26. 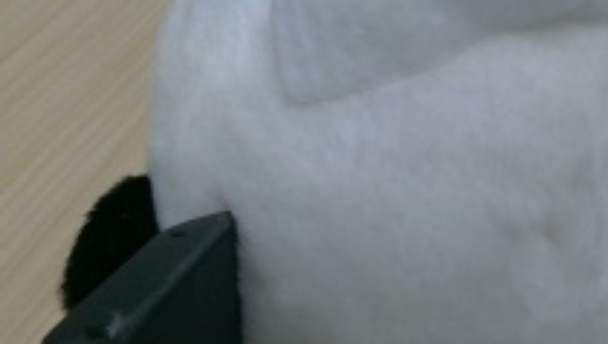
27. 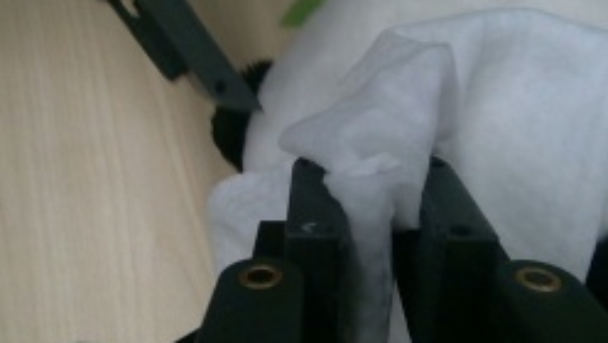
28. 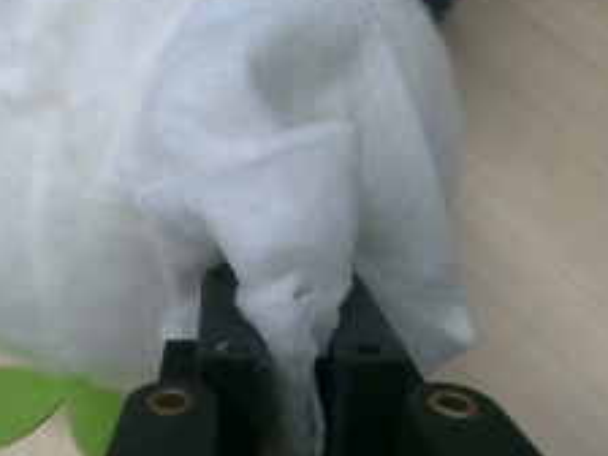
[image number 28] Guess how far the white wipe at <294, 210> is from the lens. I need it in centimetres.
~8.3 cm.
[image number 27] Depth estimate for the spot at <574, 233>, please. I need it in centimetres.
~9.3 cm.
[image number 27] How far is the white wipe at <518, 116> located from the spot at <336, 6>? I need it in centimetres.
~5.8 cm.
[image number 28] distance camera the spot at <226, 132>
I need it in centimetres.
~8.6 cm.
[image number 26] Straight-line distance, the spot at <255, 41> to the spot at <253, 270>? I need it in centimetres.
~3.2 cm.
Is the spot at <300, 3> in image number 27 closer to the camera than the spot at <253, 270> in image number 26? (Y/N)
N.
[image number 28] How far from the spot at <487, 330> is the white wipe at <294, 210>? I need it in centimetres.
~12.0 cm.
